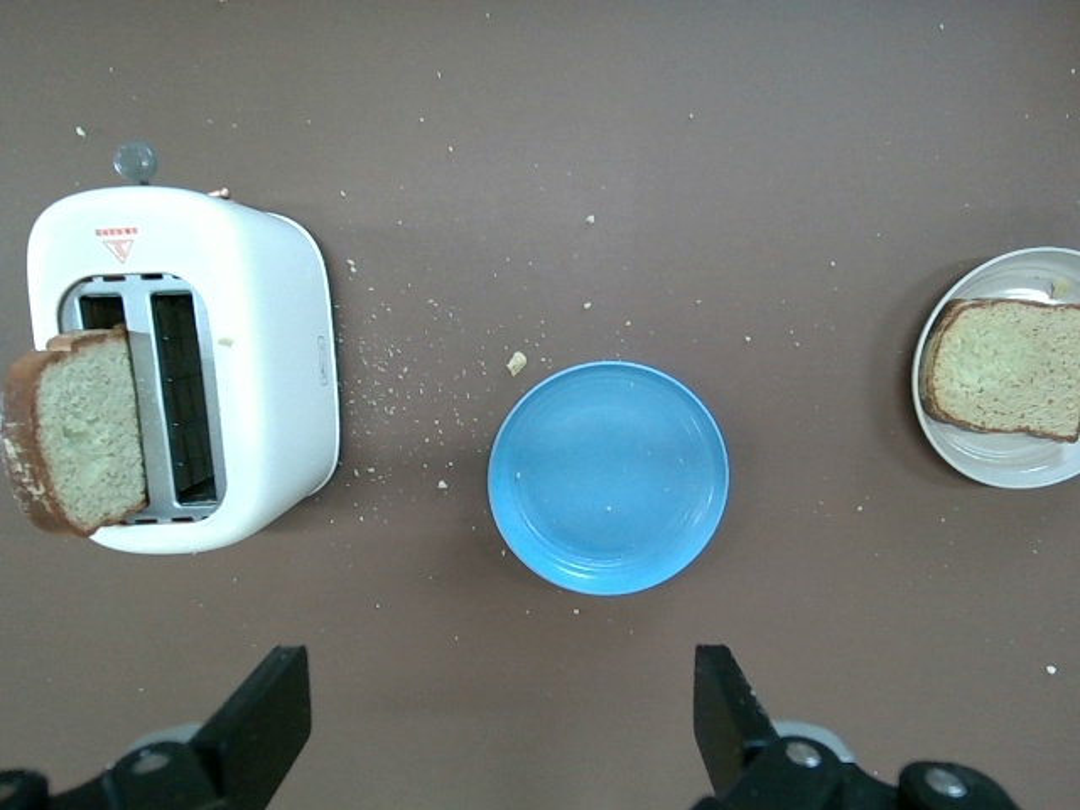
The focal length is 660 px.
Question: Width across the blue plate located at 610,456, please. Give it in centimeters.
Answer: Close to 19.7 cm.

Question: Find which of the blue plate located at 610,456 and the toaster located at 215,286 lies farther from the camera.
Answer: The more distant is the blue plate.

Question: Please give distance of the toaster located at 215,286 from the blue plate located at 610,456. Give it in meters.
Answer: About 0.322 m.

